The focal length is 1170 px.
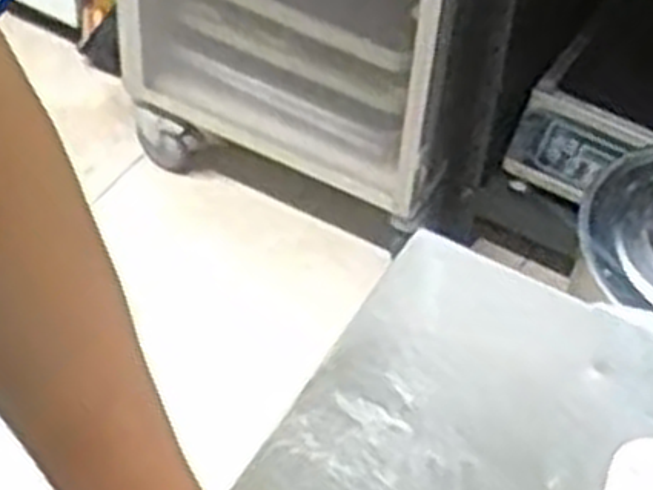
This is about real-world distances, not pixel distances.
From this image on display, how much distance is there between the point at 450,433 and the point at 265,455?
0.296ft

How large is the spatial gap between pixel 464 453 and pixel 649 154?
941 mm

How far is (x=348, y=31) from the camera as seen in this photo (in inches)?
59.93

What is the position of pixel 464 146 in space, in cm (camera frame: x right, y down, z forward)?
(19.5, -13.8, 164.4)

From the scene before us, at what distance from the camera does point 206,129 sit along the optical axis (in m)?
1.77

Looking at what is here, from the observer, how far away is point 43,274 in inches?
17.81

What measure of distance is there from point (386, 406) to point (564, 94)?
3.634 feet

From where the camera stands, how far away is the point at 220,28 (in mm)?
1670

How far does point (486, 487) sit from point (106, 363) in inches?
7.83

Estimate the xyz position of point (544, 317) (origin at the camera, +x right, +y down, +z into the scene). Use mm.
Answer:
(118, 39, 632)

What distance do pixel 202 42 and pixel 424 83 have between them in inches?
14.96

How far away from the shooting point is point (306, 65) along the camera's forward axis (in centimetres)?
160.9

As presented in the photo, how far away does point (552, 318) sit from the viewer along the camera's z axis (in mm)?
631

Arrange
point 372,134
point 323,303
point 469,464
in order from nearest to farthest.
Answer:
point 469,464 < point 372,134 < point 323,303

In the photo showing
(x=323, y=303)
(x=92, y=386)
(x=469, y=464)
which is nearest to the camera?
(x=92, y=386)

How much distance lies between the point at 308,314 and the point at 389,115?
393 mm

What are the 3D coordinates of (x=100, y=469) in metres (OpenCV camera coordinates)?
(-0.086, 0.085, 0.474)

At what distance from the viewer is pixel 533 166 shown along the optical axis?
1.63m

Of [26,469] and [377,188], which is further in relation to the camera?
[377,188]

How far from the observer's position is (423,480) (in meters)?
0.57

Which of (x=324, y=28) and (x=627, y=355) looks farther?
(x=324, y=28)

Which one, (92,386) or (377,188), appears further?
(377,188)

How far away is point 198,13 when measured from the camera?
1.68 m
